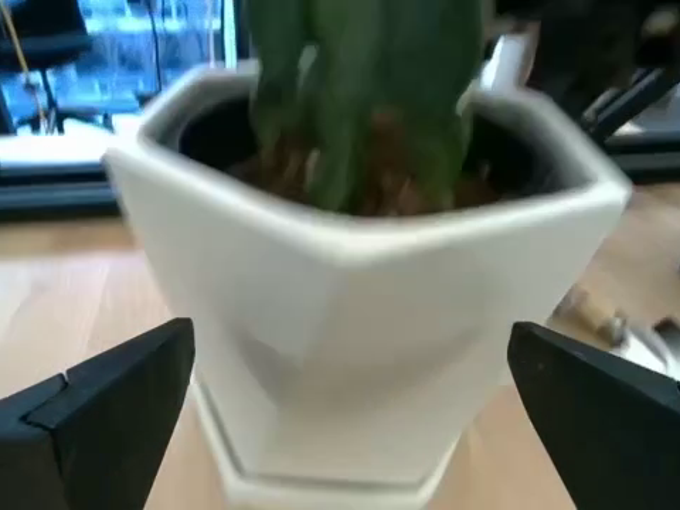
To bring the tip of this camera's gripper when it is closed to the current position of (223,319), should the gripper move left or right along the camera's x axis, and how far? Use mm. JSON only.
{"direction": "left", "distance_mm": 33}

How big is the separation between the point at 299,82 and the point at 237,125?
0.158 feet

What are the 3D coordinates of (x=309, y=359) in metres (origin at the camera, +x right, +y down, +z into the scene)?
(-0.007, 0.024, 0.105)

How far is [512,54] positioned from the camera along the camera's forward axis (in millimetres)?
187

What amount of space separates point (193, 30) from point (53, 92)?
3.265 ft

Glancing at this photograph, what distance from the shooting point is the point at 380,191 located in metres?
0.131

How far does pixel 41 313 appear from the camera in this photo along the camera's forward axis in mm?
251

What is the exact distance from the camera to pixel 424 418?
0.453 ft

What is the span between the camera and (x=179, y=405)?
0.095 metres

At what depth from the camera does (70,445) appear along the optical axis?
2.32 inches

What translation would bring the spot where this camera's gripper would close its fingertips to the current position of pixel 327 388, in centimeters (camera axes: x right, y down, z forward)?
(-0.5, 1.4, 0.6)

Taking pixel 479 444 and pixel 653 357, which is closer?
pixel 479 444

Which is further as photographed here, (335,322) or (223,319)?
(223,319)

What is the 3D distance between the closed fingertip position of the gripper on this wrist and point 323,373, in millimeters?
10

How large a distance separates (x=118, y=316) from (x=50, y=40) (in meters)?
2.270

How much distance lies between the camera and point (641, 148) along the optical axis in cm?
46.7

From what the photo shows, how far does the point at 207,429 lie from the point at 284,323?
0.349ft

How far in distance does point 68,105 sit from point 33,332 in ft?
9.364

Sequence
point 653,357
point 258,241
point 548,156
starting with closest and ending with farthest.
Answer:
point 258,241, point 548,156, point 653,357

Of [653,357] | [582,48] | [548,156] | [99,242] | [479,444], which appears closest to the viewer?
[548,156]

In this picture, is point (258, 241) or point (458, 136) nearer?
point (258, 241)

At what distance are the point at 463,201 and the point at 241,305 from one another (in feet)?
0.240

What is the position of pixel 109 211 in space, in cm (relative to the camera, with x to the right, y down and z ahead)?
(-17.5, -3.3, 33.6)

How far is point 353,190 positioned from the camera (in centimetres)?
12.9

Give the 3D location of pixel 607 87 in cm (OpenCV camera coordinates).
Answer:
(10.8, -6.8, 19.4)

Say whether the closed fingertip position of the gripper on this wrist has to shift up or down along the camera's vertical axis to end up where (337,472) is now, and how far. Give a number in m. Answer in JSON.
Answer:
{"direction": "down", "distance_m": 0.054}

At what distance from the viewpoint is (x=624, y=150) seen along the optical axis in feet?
1.508
